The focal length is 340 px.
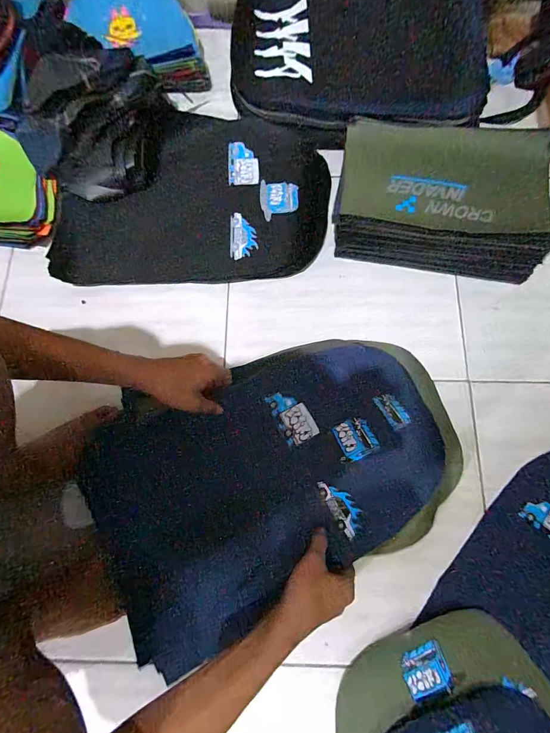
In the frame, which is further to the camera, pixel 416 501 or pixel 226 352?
pixel 226 352

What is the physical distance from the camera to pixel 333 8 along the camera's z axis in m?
0.63

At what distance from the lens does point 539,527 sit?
1.591 ft

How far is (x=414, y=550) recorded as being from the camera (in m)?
0.48

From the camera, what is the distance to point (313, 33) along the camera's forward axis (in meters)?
0.64

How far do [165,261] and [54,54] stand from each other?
1.171ft

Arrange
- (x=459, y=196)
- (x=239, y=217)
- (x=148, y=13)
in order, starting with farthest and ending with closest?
(x=148, y=13) → (x=239, y=217) → (x=459, y=196)

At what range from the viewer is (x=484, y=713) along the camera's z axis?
42.6 cm

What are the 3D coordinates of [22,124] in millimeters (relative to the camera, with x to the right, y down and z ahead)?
(-437, -417, 602)

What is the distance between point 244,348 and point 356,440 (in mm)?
237

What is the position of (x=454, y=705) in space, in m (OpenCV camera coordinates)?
(0.238, 0.449, 0.430)

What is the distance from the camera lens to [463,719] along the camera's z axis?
0.42 metres

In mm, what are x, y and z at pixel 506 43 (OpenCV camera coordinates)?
(460, -639, 690)

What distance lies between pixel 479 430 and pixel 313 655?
41.0 cm

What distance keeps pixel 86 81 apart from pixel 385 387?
0.67 m

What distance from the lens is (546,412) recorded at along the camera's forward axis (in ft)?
1.74

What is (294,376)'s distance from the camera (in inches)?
21.62

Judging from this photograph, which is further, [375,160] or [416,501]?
[375,160]

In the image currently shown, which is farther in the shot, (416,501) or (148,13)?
(148,13)

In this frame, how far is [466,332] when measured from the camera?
567 mm

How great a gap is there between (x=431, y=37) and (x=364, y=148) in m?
0.22

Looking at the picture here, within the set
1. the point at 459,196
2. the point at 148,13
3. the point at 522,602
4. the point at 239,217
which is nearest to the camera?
the point at 522,602

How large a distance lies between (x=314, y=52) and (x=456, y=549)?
0.88 m
